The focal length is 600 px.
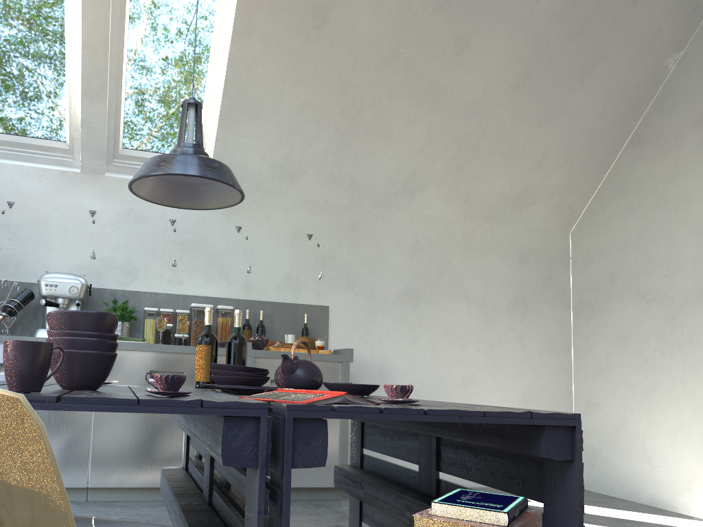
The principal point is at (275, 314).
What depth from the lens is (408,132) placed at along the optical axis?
477cm

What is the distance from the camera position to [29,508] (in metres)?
0.82

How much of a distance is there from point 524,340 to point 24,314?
4.23 meters

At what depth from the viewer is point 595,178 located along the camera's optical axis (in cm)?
532

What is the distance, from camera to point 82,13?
387cm

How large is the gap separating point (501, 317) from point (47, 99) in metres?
4.14

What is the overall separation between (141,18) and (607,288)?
14.2 feet

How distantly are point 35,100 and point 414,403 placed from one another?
381 cm

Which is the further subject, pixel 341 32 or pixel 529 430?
pixel 341 32

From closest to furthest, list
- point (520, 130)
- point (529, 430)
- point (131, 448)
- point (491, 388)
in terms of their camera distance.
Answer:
point (529, 430), point (131, 448), point (520, 130), point (491, 388)

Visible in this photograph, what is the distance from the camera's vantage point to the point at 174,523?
6.53ft

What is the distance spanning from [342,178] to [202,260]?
1.34 m

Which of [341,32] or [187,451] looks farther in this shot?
[341,32]

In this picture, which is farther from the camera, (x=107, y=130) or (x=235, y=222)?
(x=235, y=222)

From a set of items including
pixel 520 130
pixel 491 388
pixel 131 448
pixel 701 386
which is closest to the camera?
pixel 131 448

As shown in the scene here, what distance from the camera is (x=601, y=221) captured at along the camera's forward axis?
210 inches

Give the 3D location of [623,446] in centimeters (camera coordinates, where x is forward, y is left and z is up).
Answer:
(496, -285, -109)

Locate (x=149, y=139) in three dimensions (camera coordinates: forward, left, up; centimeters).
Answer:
(468, 98, 137)

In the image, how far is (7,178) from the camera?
4.46 meters

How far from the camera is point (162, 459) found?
4019mm

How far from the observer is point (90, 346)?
5.16ft

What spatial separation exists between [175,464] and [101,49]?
9.29 ft

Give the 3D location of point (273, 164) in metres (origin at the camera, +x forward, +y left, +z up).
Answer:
(4.79, 0.02, 1.20)
